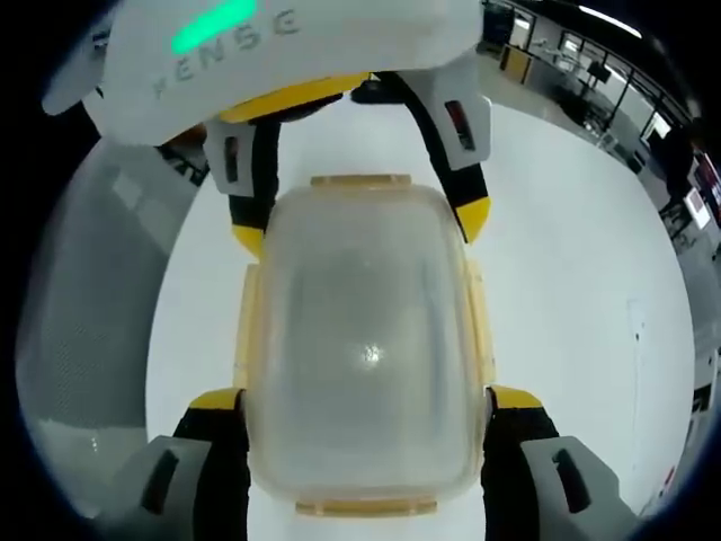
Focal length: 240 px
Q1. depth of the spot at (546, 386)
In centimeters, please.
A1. Around 15 centimeters.

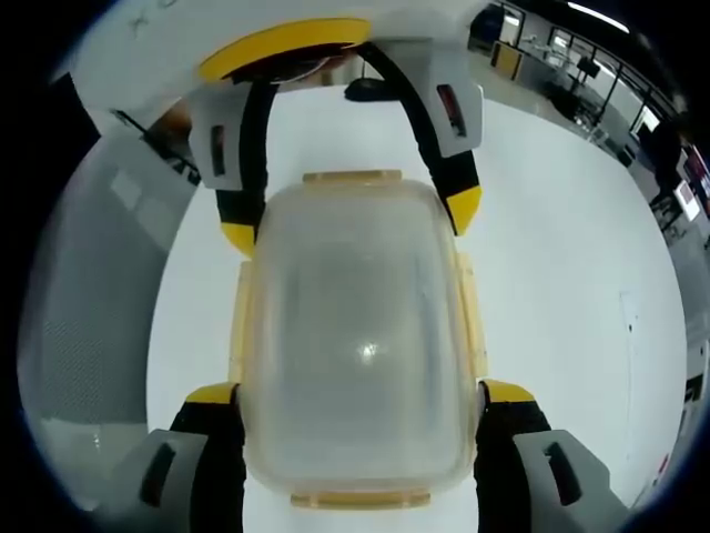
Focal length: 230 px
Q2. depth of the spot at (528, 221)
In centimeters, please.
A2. Around 21 centimeters.

